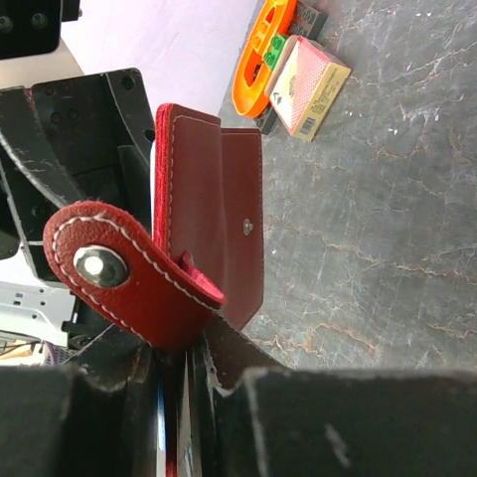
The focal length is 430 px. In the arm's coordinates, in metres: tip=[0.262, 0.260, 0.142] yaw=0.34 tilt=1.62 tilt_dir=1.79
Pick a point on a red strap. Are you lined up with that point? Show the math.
Red strap: at (161, 305)
Spot straight below the gripper: (469, 362)
Error right in the picture ≈ 0.041 m, after correcting for the viewing angle (in raw pixels, the point is left of the landing spot)
Error up in the picture ≈ -0.042 m, after correcting for the viewing angle (in raw pixels, the point is above the landing spot)
Picture right, in the arm's axes = (cos(yaw), sin(yaw)) = (cos(0.34), sin(0.34)) = (0.943, 0.333)
Picture up, in the arm's axes = (-sin(yaw), cos(yaw)) = (-0.333, 0.943)
Move = error right · picture right + error up · picture up = 0.041 · (0.943, 0.333) + (-0.042) · (-0.333, 0.943) = (0.053, -0.026) m
New position = tip + move = (0.262, 0.260) + (0.053, -0.026) = (0.315, 0.234) m
Length of the move = √(0.053² + (-0.026)²) = 0.059 m
Lined up (within 0.02 m)? 0.059 ≥ 0.02, so no
